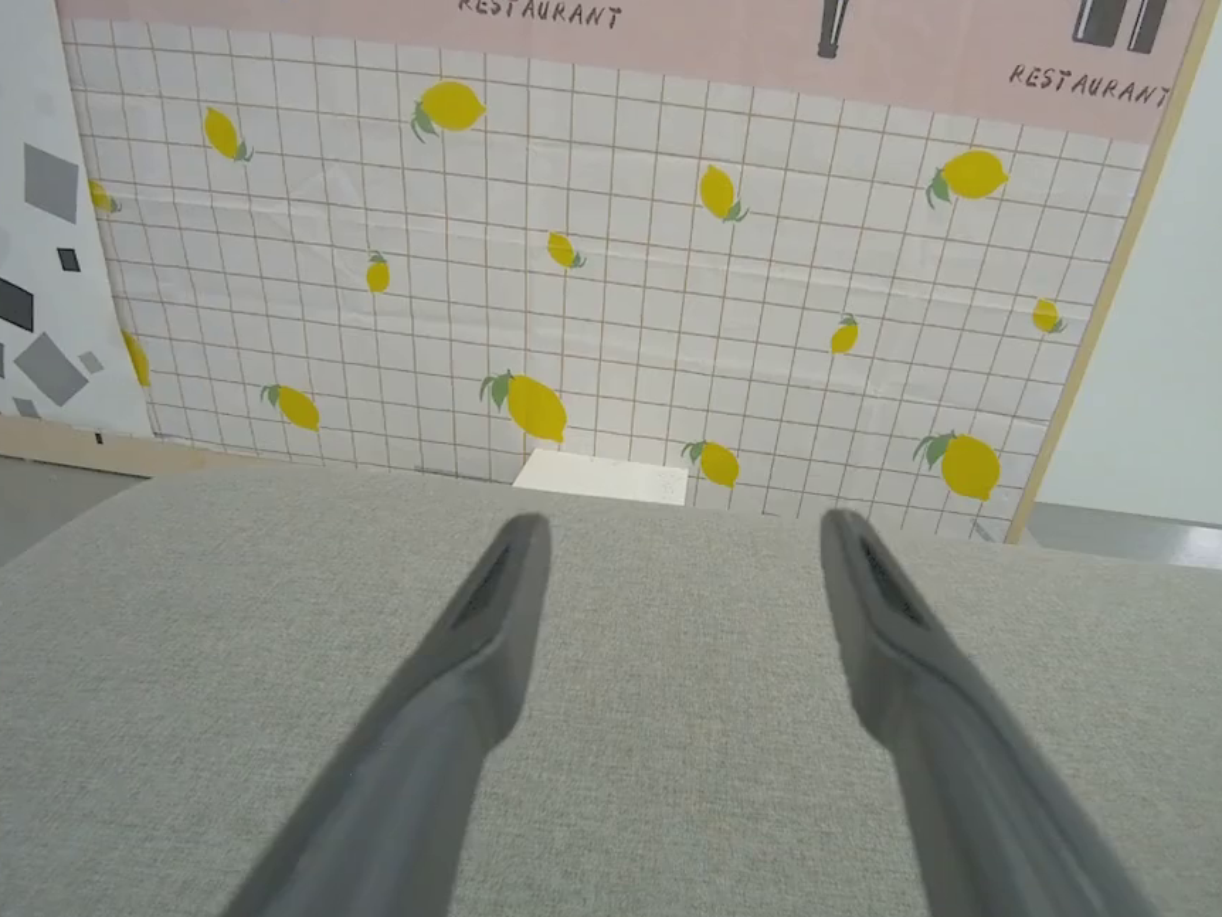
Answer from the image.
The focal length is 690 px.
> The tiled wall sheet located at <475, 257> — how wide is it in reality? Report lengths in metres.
0.457 meters
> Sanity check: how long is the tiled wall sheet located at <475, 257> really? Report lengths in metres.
1.220 meters
